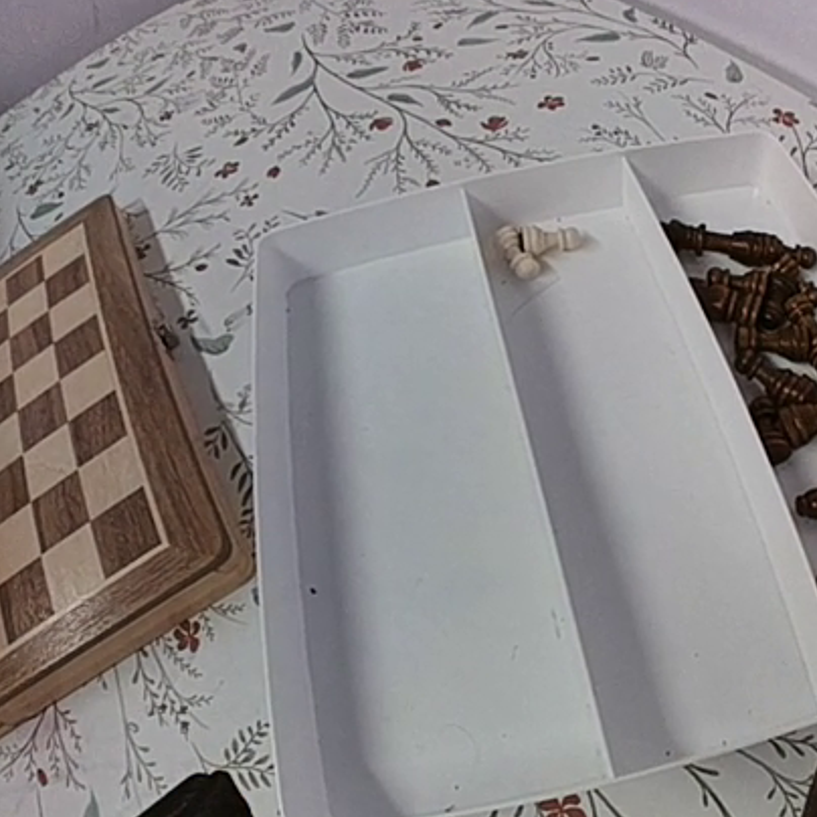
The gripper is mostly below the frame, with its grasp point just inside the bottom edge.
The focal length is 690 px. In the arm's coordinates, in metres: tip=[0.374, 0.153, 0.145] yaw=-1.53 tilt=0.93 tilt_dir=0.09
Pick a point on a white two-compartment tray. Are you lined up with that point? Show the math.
White two-compartment tray: at (652, 607)
Spot straight below the gripper: (554, 804)
Gap right in the picture ≈ 0.039 m
Gap up in the picture ≈ 0.068 m
Picture right, in the arm's axes = (cos(yaw), sin(yaw)) = (cos(-1.53), sin(-1.53)) = (0.041, -0.999)
Picture up, in the arm's axes = (-sin(yaw), cos(yaw)) = (0.999, 0.041)
Move = gap right × picture right + gap up × picture up = 0.039 × (0.041, -0.999) + 0.068 × (0.999, 0.041) = (0.070, -0.036) m
Target = tip + move = (0.374, 0.153) + (0.070, -0.036) = (0.444, 0.117) m
Length of the move = √(0.070² + (-0.036)²) = 0.079 m
Lined up (within 0.02 m)? 0.079 ≥ 0.02, so no
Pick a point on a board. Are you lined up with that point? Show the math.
Board: at (49, 526)
Spot straight below the gripper: (554, 804)
Gap right in the picture ≈ -0.215 m
Gap up in the picture ≈ 0.103 m
Picture right, in the arm's axes = (cos(yaw), sin(yaw)) = (cos(-1.53), sin(-1.53)) = (0.041, -0.999)
Picture up, in the arm's axes = (-sin(yaw), cos(yaw)) = (0.999, 0.041)
Move = gap right × picture right + gap up × picture up = -0.215 × (0.041, -0.999) + 0.103 × (0.999, 0.041) = (0.094, 0.219) m
Target = tip + move = (0.374, 0.153) + (0.094, 0.219) = (0.468, 0.372) m
Length of the move = √(0.094² + 0.219²) = 0.238 m
Lined up (within 0.02 m)? 0.238 ≥ 0.02, so no
